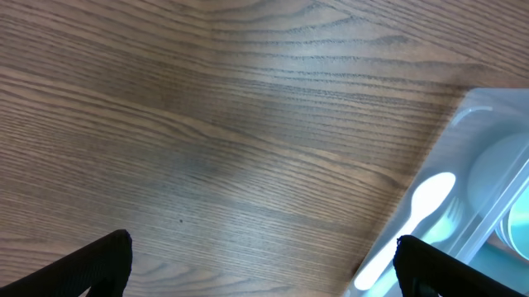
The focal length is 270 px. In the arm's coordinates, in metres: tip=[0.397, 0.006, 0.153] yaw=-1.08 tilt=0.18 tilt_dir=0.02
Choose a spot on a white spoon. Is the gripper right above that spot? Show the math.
White spoon: pixel (413, 219)
Going straight down, the gripper lands at: (250, 135)
Offset right in the picture ≈ 0.173 m
Offset up in the picture ≈ -0.094 m
Picture right, in the arm's axes = (cos(yaw), sin(yaw)) = (cos(-1.08), sin(-1.08)) = (0.471, -0.882)
Picture up, in the arm's axes = (-sin(yaw), cos(yaw)) = (0.882, 0.471)
Move = offset right × picture right + offset up × picture up = 0.173 × (0.471, -0.882) + (-0.094) × (0.882, 0.471) = (-0.001, -0.197) m
Goal = tip + move = (0.397, 0.006) + (-0.001, -0.197) = (0.396, -0.191) m
Length of the move = √((-0.001)² + (-0.197)²) = 0.197 m
Lined up (within 0.02 m)? 0.197 ≥ 0.02, so no
